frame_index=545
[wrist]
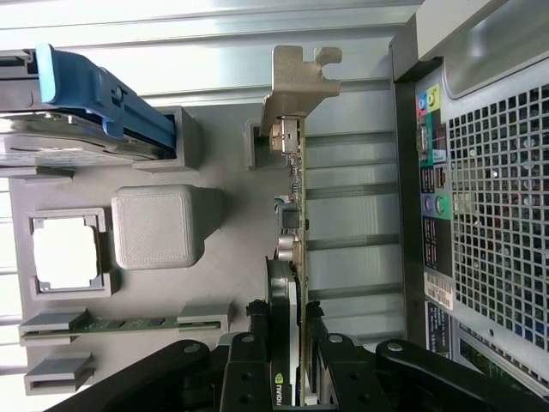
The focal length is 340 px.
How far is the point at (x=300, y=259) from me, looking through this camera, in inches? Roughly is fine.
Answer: 6
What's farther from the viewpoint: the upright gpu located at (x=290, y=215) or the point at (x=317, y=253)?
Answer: point at (x=317, y=253)
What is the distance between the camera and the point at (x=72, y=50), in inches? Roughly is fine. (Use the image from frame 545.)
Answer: 10
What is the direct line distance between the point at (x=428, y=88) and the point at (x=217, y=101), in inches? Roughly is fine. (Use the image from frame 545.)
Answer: 6
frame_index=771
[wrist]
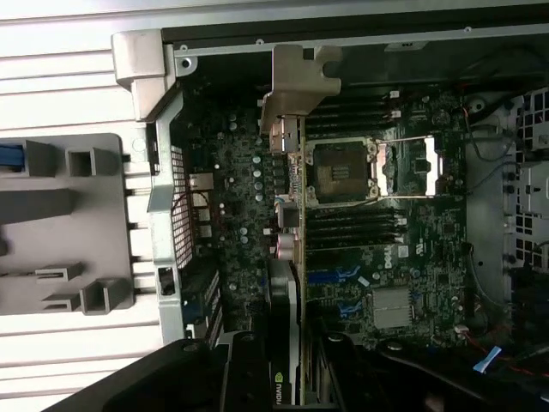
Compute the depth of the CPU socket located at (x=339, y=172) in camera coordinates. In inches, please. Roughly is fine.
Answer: 15
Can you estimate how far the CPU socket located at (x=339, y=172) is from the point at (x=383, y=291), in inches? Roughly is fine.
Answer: 6
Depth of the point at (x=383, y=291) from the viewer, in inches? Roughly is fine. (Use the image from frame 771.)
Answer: 15
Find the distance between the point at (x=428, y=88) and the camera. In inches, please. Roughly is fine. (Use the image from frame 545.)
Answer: 9
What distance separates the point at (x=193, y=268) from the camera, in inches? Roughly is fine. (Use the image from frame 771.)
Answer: 13
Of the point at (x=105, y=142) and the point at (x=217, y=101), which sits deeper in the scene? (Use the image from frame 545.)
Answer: point at (x=217, y=101)
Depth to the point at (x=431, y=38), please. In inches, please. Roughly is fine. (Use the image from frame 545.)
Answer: 8
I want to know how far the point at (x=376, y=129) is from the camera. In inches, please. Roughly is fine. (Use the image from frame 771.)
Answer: 15
